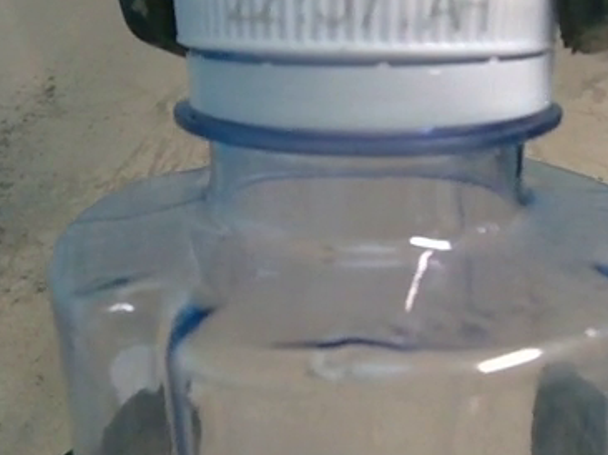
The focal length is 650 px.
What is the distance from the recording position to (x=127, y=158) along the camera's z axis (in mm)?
403

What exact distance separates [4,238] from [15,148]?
86mm

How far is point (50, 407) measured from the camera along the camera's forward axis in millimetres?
281

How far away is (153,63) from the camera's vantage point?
488 millimetres

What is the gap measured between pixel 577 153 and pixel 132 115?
284 millimetres

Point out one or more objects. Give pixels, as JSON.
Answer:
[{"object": "blue-tinted bottle", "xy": [377, 329]}]

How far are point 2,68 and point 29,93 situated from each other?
5.2cm

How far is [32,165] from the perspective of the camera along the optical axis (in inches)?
16.02

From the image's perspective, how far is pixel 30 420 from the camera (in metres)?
0.28

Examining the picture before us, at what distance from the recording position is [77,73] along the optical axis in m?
0.49

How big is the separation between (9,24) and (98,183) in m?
0.27

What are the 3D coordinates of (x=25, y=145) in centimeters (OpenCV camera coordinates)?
(-17.6, -5.3, 42.5)

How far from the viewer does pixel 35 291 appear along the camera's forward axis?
32.9 centimetres

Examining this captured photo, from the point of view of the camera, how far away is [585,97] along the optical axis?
40.1 cm

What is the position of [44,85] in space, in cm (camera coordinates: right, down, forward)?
(-18.7, -10.3, 47.9)
